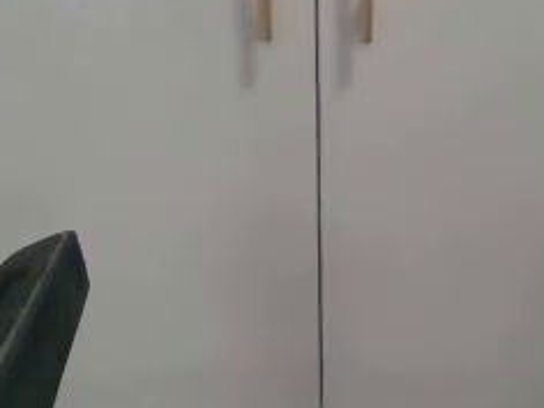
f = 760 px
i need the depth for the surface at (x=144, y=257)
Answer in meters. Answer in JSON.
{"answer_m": 0.750}
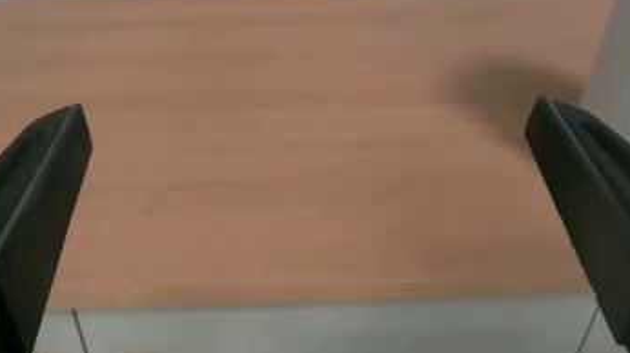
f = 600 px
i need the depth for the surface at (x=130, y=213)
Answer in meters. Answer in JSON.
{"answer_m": 0.441}
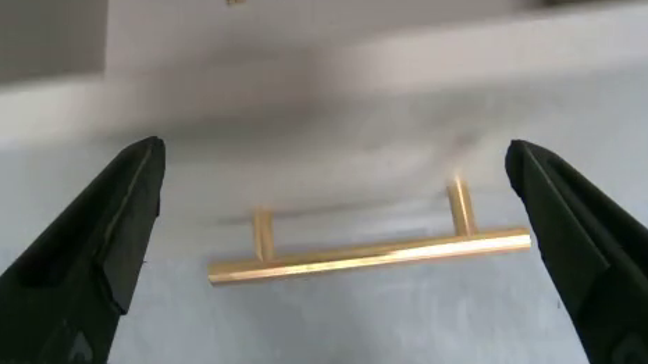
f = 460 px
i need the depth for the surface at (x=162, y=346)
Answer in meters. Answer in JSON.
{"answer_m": 0.598}
